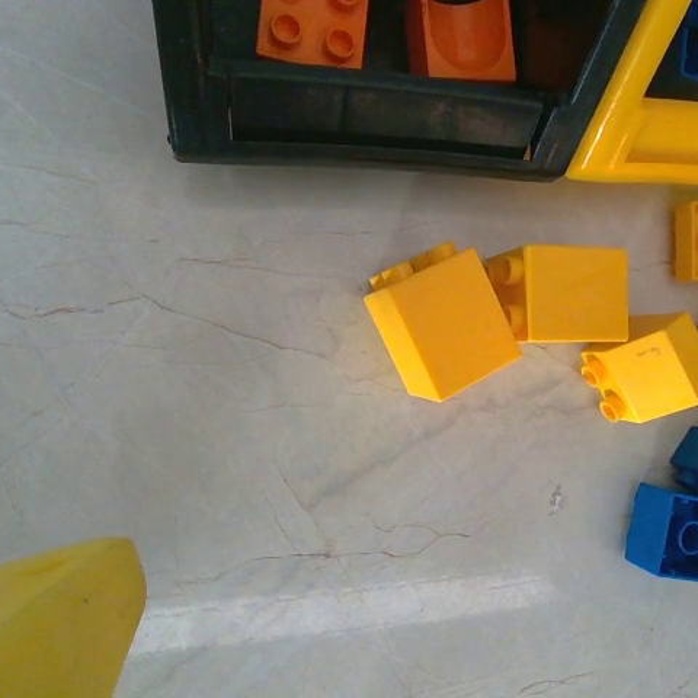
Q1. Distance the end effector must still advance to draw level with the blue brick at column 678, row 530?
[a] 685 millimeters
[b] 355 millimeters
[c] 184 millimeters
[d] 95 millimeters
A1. d

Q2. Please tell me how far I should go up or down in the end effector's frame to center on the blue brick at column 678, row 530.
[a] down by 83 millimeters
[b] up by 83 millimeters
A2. a

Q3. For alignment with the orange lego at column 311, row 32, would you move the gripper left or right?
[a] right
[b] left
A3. b

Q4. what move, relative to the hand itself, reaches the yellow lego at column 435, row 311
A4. right by 3 millimeters, up by 7 millimeters and forward by 92 millimeters

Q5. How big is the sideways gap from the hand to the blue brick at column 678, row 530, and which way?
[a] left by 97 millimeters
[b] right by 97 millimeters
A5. b

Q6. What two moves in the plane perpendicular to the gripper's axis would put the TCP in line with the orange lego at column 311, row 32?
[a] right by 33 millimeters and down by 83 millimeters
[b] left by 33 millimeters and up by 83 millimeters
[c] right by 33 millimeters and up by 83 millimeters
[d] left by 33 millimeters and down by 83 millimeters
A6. b

